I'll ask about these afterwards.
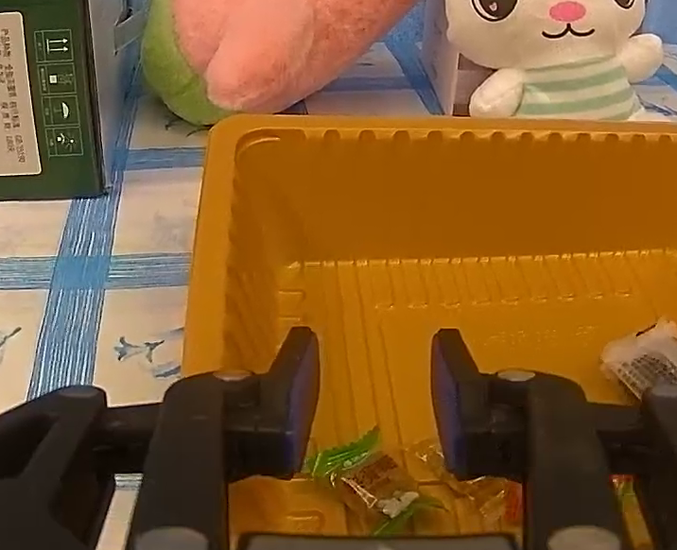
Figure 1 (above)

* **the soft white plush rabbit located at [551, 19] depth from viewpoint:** 13.9 in
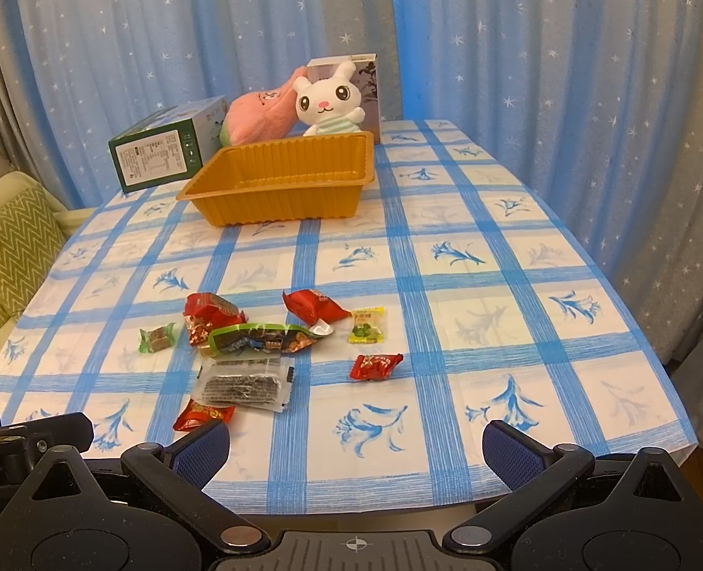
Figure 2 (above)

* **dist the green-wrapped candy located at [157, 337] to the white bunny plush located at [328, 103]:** 19.9 in
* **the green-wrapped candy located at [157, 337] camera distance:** 14.5 in
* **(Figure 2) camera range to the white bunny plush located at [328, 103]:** 26.0 in
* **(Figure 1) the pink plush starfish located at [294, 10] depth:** 15.5 in
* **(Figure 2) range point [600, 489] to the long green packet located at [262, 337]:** 12.1 in
